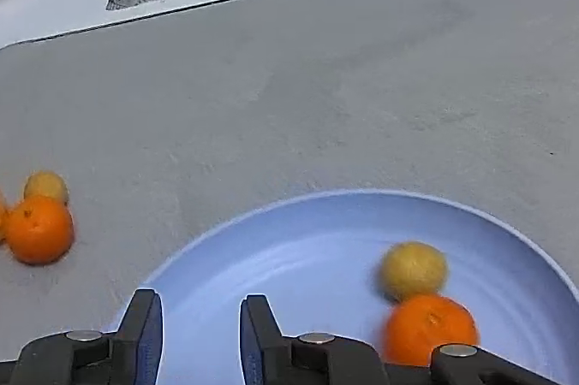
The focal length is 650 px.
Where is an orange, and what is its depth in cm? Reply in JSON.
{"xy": [38, 224], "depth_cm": 33.6}
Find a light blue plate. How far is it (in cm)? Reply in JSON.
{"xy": [309, 251], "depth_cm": 29.4}
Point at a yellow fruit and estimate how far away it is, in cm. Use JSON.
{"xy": [414, 266], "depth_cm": 25.2}
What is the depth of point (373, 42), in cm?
42.7
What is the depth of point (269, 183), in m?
0.354
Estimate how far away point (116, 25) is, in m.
0.553
